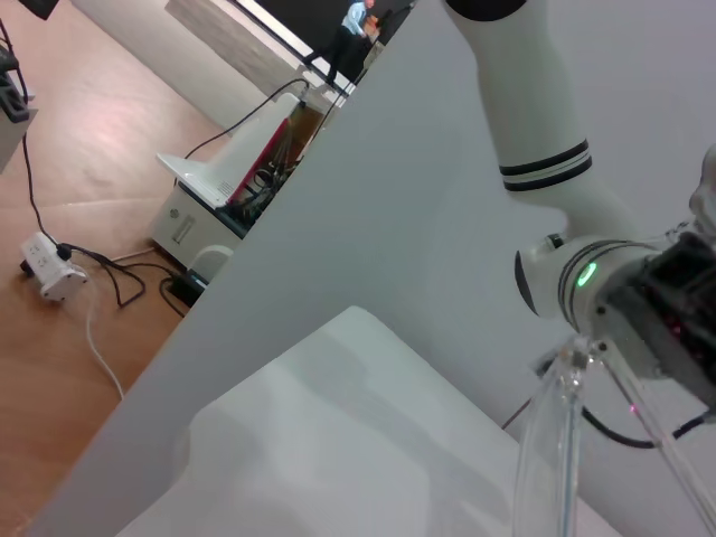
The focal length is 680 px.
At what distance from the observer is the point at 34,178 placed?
6.889 feet

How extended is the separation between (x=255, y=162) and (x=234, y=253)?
1279 millimetres

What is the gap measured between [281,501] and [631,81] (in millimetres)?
544

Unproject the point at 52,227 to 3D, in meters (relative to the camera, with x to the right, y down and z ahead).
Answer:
(-0.899, -0.125, 1.962)

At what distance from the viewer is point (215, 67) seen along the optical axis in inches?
170.54

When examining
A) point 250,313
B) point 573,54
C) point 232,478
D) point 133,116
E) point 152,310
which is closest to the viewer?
point 232,478

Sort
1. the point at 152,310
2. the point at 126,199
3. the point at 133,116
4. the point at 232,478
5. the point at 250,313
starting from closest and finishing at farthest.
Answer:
the point at 232,478
the point at 250,313
the point at 152,310
the point at 126,199
the point at 133,116

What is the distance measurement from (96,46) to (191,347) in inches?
119.82

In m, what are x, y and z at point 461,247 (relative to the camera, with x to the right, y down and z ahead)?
(0.111, -0.027, 0.777)

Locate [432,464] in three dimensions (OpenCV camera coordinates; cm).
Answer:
(5.8, 16.8, 58.9)

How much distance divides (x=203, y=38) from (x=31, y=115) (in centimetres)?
378.4

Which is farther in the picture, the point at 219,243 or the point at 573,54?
the point at 219,243

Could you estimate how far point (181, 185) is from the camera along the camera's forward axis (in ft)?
7.10

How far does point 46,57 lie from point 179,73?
999 mm

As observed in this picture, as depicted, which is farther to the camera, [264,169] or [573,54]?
[264,169]

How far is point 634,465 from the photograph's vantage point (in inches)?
29.95

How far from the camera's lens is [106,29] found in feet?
12.18

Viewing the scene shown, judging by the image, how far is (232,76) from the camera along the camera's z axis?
176.27 inches

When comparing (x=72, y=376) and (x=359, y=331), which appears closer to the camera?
(x=359, y=331)

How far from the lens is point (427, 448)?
0.61 metres

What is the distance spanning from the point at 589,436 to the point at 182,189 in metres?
1.69

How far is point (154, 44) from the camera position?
12.782 feet

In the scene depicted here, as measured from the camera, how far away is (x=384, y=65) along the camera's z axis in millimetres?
770
